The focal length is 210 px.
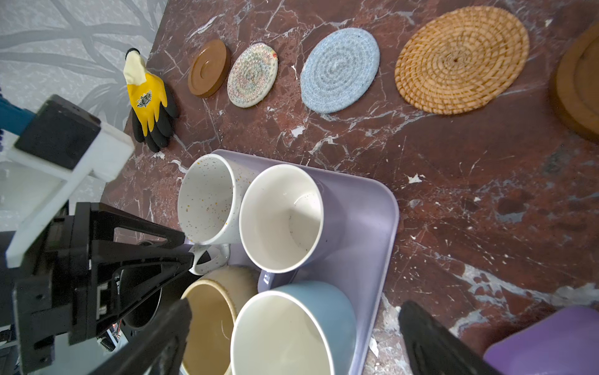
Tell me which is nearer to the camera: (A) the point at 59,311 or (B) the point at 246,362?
(A) the point at 59,311

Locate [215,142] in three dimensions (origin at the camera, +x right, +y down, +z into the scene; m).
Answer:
(-0.137, -0.078, 0.380)

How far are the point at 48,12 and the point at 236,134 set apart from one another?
541 mm

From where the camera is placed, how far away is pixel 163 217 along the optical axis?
419mm

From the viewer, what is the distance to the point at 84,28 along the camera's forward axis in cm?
51.9

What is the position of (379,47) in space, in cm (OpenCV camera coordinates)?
(10.8, -16.3, 26.0)

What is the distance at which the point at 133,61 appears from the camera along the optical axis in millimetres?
498

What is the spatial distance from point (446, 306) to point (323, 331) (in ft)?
0.43

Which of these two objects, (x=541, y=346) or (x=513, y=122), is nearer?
(x=541, y=346)

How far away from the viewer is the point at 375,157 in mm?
239

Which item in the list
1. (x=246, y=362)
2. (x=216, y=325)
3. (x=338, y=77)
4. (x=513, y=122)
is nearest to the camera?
(x=246, y=362)

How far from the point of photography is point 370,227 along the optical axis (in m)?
0.23

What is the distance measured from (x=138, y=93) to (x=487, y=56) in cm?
62.0

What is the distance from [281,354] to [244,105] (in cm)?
31.7

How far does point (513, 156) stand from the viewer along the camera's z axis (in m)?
0.18

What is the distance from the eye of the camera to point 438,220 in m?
0.20

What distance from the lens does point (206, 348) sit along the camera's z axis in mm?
224

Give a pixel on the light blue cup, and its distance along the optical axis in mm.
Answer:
[291,331], 210 mm
